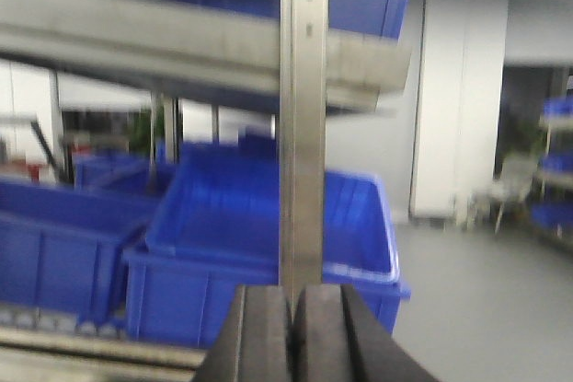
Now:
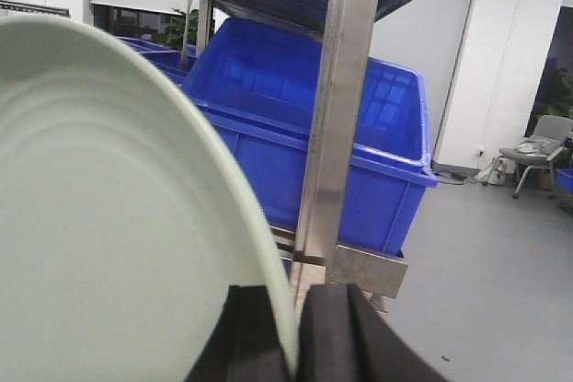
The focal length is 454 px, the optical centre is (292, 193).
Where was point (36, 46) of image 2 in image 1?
out of view
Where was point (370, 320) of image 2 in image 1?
on the gripper
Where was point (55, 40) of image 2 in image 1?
out of view
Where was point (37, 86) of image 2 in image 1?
out of view
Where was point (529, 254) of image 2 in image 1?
[519, 299]
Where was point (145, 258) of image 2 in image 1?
out of view
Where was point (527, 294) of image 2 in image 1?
[523, 343]
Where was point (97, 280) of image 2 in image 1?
out of view
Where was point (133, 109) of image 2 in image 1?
out of view
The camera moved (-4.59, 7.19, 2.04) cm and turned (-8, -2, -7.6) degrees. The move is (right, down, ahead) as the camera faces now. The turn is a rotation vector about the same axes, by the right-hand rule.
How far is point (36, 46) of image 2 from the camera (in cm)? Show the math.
Match in image 1: out of view, so can't triangulate
Estimated depth ≈ 14.3 cm
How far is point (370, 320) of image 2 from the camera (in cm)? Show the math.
Match in image 1: it moves with the camera, so can't triangulate
Estimated depth ≈ 9.2 cm
